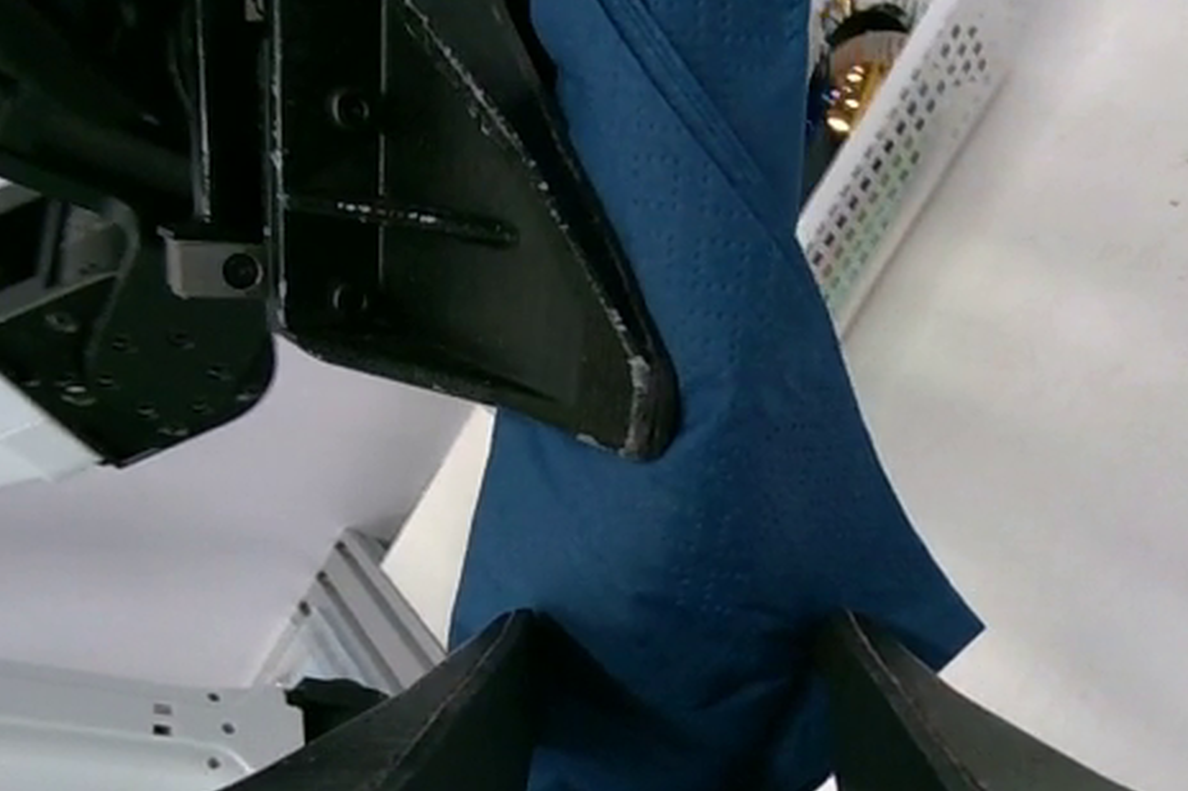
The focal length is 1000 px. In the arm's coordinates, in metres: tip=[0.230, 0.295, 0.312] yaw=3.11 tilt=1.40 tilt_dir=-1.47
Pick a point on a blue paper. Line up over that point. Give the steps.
Blue paper: at (692, 472)
Where the gripper would land: (679, 639)
Gap right in the image ≈ 0.021 m
Gap up in the image ≈ 0.011 m
Image right, in the arm's axes = (cos(yaw), sin(yaw)) = (cos(3.11), sin(3.11)) = (-1.000, 0.032)
Image up, in the arm's axes = (-sin(yaw), cos(yaw)) = (-0.032, -1.000)
Move = gap right × image right + gap up × image up = 0.021 × (-1.000, 0.032) + 0.011 × (-0.032, -1.000) = (-0.021, -0.010) m
New position = tip + move = (0.230, 0.295) + (-0.021, -0.010) = (0.209, 0.285) m
Length of the move = √((-0.021)² + (-0.010)²) = 0.023 m
Already lined up (within 0.02 m)? 0.023 ≥ 0.02, so no
